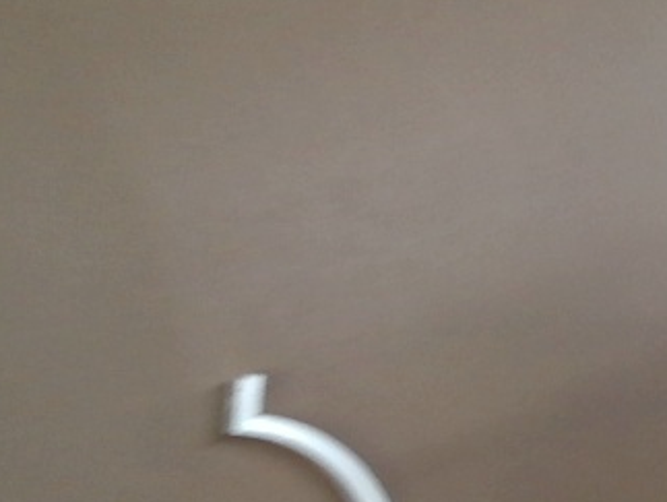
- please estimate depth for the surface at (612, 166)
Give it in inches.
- Roughly 18.7 in.
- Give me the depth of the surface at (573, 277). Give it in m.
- Estimated at 0.453 m.
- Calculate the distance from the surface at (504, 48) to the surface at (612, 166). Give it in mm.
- It's about 96 mm.
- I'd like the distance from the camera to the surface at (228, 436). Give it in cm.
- Roughly 38.5 cm from the viewpoint.
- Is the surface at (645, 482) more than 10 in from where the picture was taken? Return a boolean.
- True
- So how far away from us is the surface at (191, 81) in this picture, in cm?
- Roughly 41.0 cm from the viewpoint.
